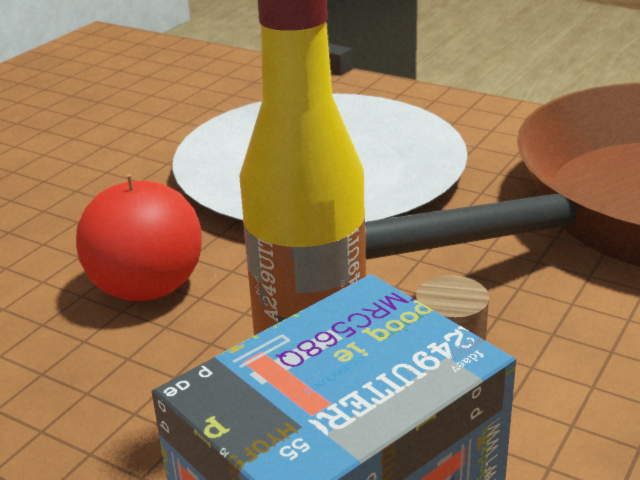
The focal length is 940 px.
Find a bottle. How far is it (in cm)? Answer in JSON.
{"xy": [299, 173], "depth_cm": 42.5}
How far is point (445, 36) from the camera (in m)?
2.952
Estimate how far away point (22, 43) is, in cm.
257.9
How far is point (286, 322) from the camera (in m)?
0.316
